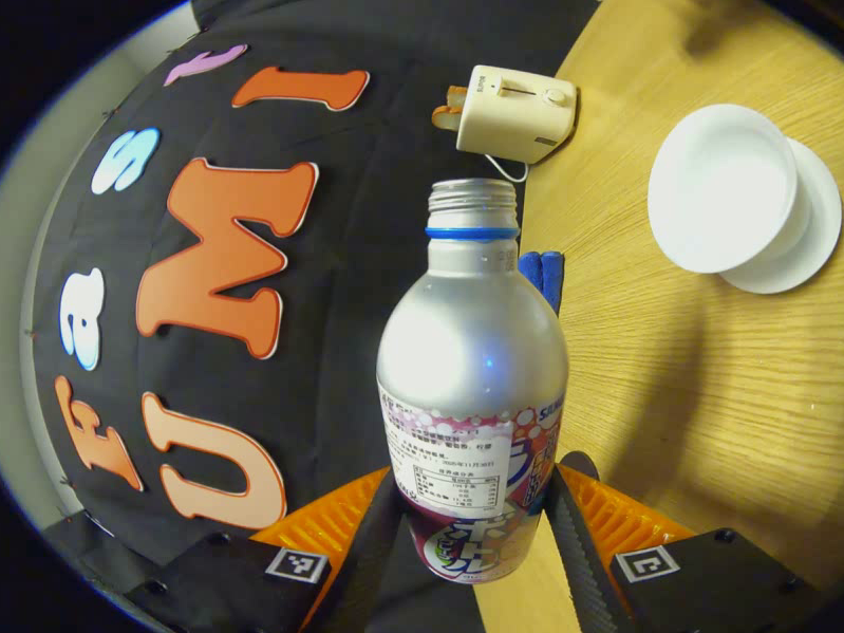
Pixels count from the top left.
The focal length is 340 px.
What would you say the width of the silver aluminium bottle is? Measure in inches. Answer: 2.1 inches
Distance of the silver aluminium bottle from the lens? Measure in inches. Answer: 3.3 inches
